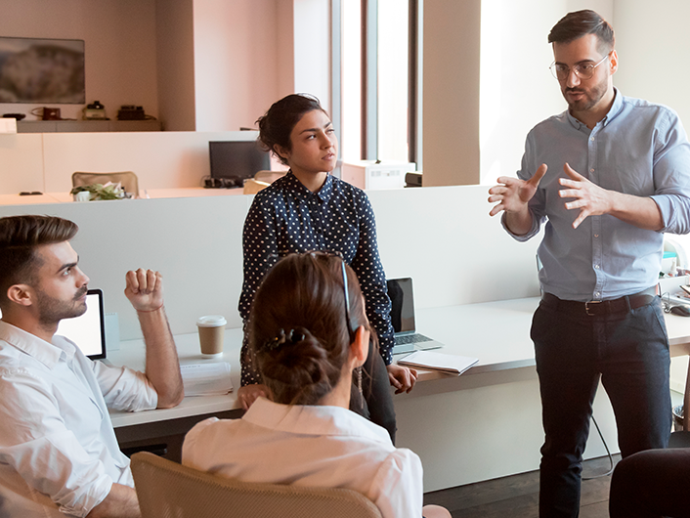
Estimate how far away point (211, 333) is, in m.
2.227
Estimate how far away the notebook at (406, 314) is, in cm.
239.1
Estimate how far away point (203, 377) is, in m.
2.000
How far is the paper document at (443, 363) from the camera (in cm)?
210.9
